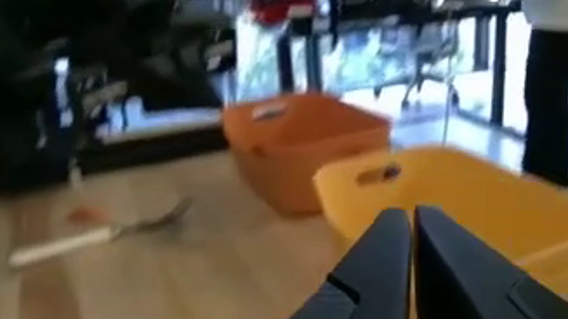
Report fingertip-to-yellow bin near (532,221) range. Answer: About 35.5 cm.
